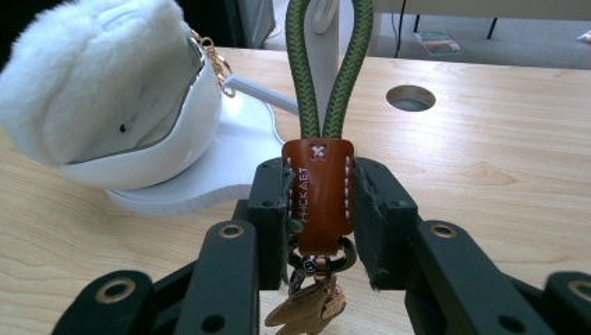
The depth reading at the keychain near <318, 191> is 10 centimeters.
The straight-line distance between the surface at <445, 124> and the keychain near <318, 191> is 24 centimeters.
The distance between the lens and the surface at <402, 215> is 8 centimeters.
